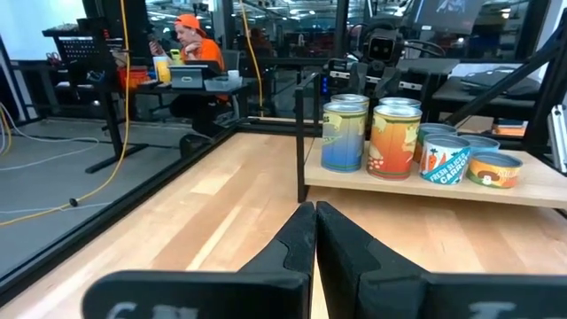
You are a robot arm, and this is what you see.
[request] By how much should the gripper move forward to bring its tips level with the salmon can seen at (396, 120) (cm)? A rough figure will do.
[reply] 30 centimetres
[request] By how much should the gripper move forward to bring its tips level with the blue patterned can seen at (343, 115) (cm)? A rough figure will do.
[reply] 32 centimetres
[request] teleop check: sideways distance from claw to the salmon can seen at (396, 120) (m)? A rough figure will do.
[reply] 0.14 metres right
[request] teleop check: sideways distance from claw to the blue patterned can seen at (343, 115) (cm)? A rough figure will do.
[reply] 7 centimetres right
